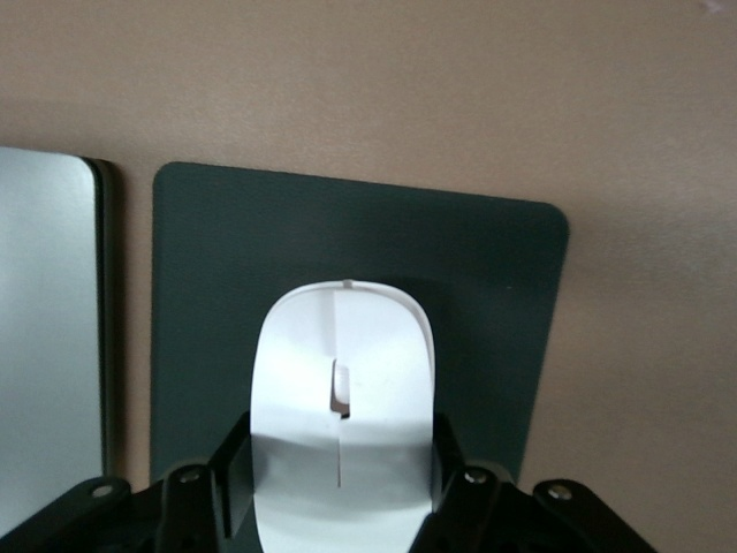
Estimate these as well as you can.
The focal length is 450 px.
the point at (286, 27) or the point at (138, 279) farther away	the point at (138, 279)
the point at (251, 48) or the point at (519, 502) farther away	the point at (251, 48)
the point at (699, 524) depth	17.5 cm
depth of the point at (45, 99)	17.5 cm
